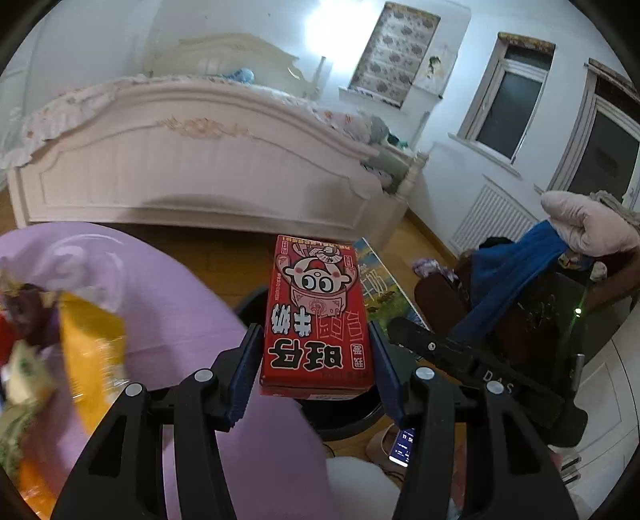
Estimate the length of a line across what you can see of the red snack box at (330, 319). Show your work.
True span ≈ 4.7 cm
Endpoints: (267, 314), (366, 323)
Span in the image = sqrt((366 - 267)^2 + (323 - 314)^2) = 99 px
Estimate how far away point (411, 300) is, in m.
1.276
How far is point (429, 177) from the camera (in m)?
2.018
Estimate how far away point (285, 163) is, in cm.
86.3
